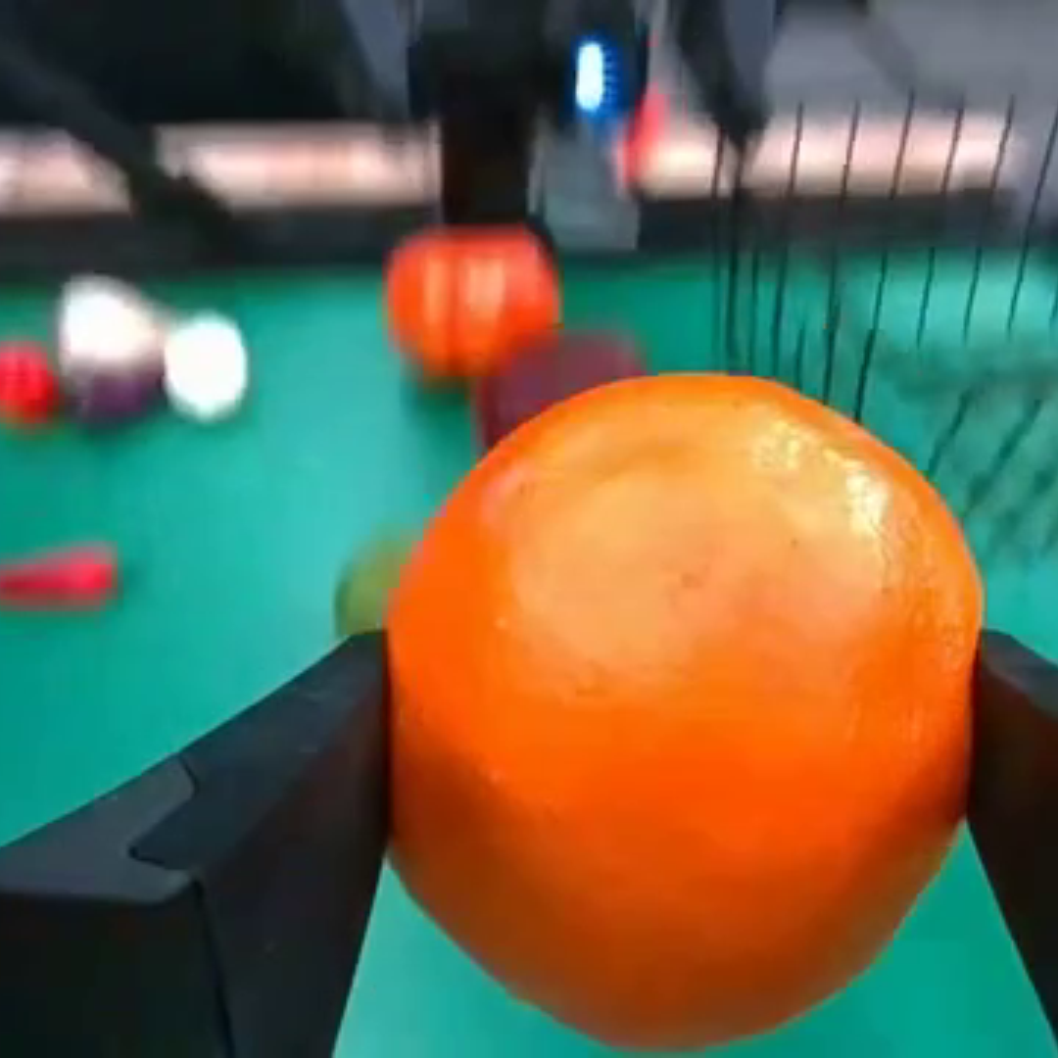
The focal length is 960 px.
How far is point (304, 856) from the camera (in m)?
0.076
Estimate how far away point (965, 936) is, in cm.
29.1
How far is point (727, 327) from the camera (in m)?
0.525
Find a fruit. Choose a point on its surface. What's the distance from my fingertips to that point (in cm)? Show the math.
Where the fingertips would meet: pixel (698, 685), depth ≈ 10.9 cm
Fruit: pixel (683, 589), depth ≈ 8.6 cm
Forward = object depth − fingertip depth = 8.6 − 10.9 = -2.3 cm
Right of the fingertips ≈ -0.4 cm
Down from the fingertips ≈ -1.2 cm
Distance = √(forward² + right² + down²) = √((-2.3)² + (-0.4)² + (-1.2)²) = 2.6 cm
